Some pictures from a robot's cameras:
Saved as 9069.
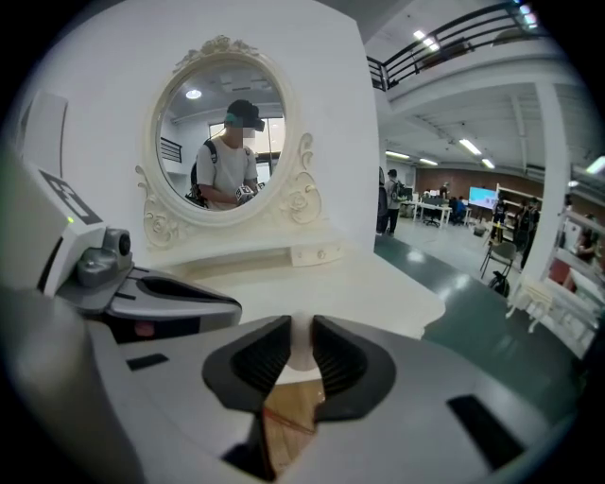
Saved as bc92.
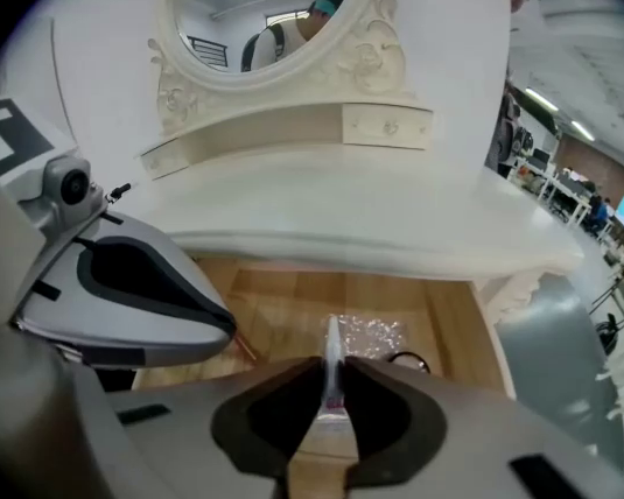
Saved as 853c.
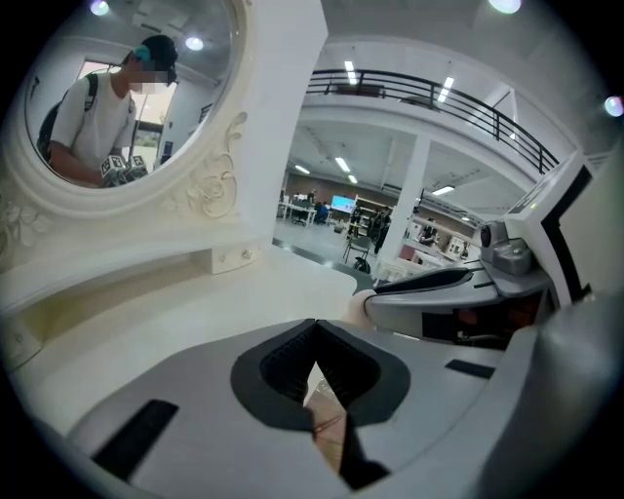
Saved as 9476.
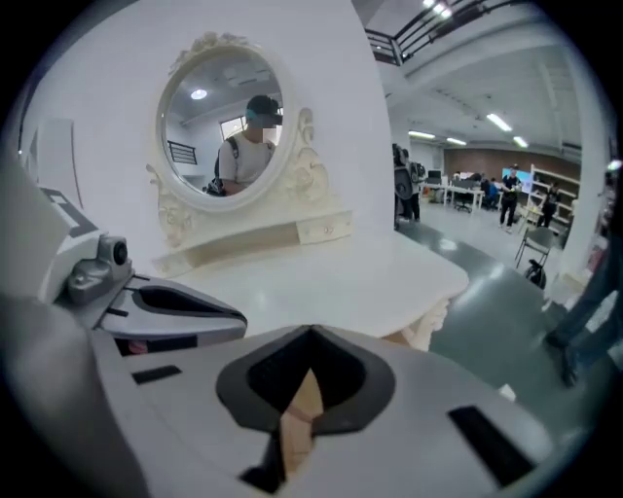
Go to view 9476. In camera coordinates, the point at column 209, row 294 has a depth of 28.9cm.
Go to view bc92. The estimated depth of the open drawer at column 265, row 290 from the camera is 25.2cm.
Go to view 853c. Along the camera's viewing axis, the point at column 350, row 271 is 246.8cm out.
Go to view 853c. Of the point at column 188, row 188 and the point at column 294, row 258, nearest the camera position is the point at column 188, row 188.
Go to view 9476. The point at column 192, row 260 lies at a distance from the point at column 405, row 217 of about 344.2cm.
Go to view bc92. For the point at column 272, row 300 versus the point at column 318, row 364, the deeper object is the point at column 272, row 300.
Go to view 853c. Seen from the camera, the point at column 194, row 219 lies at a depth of 31.0cm.
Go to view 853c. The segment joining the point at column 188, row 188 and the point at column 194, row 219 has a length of 8.0cm.
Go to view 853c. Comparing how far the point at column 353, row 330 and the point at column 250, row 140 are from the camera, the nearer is the point at column 353, row 330.
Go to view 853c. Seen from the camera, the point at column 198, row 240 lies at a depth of 25.4cm.
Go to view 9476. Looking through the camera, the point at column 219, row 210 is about 44.3cm away.
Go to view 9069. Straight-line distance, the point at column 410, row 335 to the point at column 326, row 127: 61.3cm.
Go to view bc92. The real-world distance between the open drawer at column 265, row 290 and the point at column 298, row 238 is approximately 16.4cm.
